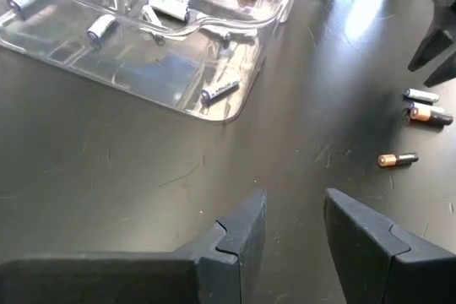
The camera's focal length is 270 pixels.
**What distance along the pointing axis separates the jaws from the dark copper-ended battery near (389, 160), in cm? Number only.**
14.4

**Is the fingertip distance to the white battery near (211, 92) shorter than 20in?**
yes

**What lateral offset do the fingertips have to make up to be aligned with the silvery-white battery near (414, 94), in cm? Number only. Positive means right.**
16.4

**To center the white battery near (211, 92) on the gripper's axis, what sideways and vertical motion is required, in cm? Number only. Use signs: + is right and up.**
[-6.5, 2.3]

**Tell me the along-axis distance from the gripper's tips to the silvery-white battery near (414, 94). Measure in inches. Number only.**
9.4

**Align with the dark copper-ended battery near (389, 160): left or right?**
right

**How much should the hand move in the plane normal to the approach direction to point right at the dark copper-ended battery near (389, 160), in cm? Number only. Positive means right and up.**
[10.3, -3.7]

